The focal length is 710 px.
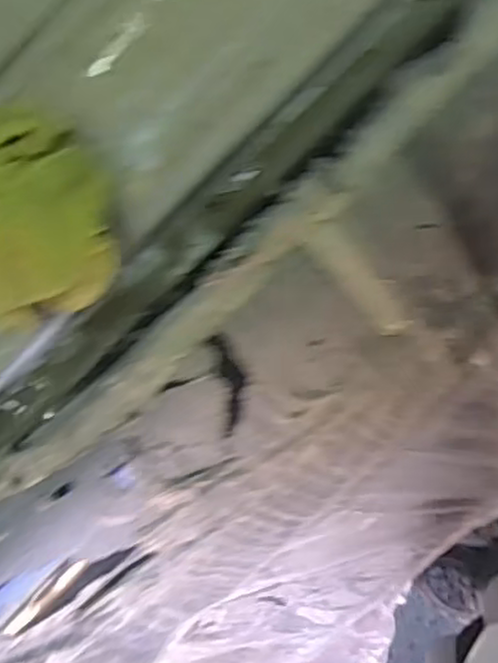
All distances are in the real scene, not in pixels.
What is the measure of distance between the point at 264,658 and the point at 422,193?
59.1 centimetres

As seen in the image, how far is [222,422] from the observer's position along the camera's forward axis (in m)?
0.484

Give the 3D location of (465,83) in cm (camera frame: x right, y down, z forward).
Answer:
(13.3, -15.1, 43.1)

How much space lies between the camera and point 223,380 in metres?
0.470

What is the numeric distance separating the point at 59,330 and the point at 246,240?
13.7cm

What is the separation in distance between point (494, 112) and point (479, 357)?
244 millimetres

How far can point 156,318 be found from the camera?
460mm

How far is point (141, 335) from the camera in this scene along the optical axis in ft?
1.521

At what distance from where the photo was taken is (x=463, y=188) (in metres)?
0.455

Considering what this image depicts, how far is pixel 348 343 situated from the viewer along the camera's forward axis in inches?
19.38

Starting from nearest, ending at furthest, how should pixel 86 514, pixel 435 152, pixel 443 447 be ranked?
pixel 435 152 < pixel 86 514 < pixel 443 447

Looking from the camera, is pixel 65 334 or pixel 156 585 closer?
pixel 65 334

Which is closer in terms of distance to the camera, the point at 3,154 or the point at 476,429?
the point at 3,154

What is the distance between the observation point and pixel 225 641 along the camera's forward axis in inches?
28.40

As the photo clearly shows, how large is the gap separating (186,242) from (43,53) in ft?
0.513

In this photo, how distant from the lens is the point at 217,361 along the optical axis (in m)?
0.462

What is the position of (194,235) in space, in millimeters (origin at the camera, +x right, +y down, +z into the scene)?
(-34, -62, 468)

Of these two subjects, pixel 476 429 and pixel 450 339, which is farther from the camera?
pixel 476 429

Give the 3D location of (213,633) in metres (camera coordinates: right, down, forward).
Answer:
(-0.034, 0.299, 0.701)

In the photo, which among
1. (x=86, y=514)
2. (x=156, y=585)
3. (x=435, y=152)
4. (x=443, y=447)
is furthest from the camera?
(x=443, y=447)

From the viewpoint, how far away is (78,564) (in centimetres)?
51.3

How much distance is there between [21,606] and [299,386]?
0.830ft

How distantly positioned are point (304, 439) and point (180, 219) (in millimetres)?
186
